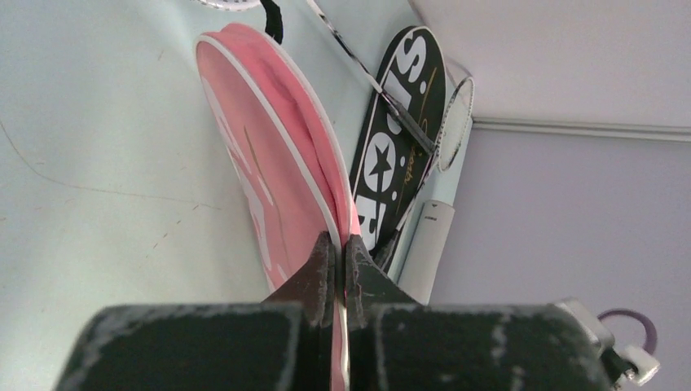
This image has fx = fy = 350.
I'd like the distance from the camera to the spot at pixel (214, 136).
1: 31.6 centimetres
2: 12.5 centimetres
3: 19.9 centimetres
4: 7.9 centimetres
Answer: 1
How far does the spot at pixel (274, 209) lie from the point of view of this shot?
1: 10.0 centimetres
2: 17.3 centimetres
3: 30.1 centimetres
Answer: 2
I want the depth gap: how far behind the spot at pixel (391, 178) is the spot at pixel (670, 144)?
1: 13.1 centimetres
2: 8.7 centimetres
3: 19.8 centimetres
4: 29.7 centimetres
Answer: 3
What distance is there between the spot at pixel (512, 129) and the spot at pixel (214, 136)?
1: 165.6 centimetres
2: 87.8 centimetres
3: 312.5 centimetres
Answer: 2
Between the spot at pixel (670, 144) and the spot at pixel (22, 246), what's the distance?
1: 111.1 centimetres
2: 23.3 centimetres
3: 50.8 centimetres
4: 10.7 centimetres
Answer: 1
